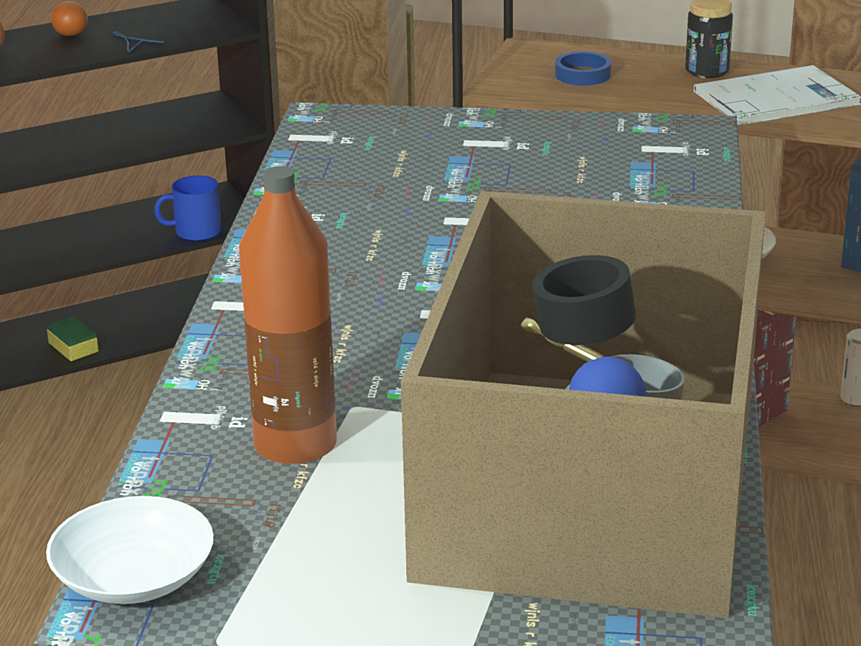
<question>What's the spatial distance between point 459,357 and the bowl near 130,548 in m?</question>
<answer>The estimated distance from the bowl near 130,548 to point 459,357 is 0.37 metres.</answer>
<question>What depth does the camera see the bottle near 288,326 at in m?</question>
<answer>The bottle near 288,326 sits 1.84 metres from the camera.</answer>
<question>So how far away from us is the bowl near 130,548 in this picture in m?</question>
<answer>From where the picture was taken, the bowl near 130,548 is about 1.78 metres away.</answer>
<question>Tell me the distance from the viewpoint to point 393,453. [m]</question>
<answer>The distance from the camera to point 393,453 comes out to 1.93 metres.</answer>
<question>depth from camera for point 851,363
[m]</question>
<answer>The distance between the lens and point 851,363 is 3.26 metres.</answer>
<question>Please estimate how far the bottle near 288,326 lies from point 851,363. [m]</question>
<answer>The 3D distance between the bottle near 288,326 and point 851,363 comes to 1.68 metres.</answer>
